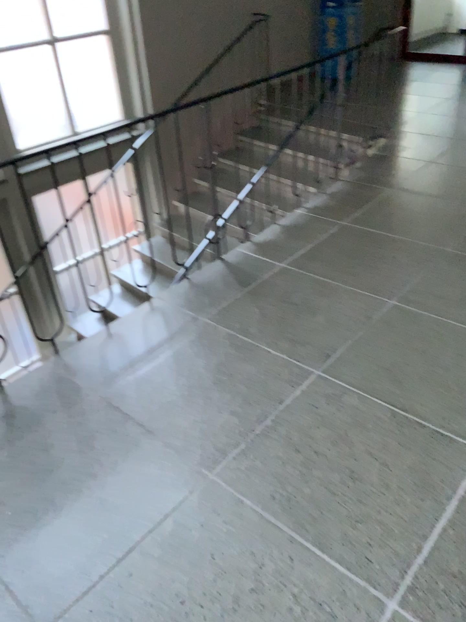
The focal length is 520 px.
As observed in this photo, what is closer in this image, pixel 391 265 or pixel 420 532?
pixel 420 532

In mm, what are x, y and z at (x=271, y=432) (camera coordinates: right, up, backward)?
(152, -488, -1974)

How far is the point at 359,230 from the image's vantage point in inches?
132

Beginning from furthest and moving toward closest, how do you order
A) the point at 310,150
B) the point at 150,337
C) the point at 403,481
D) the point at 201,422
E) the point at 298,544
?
the point at 310,150 → the point at 150,337 → the point at 201,422 → the point at 403,481 → the point at 298,544

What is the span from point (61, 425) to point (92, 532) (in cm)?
54

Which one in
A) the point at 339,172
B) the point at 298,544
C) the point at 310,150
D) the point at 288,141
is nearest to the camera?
the point at 298,544

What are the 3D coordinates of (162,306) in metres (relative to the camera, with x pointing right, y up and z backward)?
(-0.37, -0.01, -2.76)

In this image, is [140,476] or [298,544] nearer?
[298,544]

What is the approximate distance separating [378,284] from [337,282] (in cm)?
22

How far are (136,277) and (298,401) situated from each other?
111cm

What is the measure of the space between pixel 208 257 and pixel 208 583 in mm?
1974

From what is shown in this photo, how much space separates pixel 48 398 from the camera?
7.27 feet

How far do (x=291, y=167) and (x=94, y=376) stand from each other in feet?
6.41

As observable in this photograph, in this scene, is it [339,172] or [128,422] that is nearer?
[128,422]

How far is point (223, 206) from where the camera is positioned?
118 inches

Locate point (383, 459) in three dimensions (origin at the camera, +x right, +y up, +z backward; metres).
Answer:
(0.54, -0.55, -1.83)

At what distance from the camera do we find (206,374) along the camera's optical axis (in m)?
2.29

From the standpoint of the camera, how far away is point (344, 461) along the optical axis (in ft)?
6.02

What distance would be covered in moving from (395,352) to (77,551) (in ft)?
4.94

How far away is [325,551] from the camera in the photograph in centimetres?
156

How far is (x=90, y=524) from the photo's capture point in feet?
5.55

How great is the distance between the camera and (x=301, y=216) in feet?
11.7

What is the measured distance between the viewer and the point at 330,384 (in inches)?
85.6
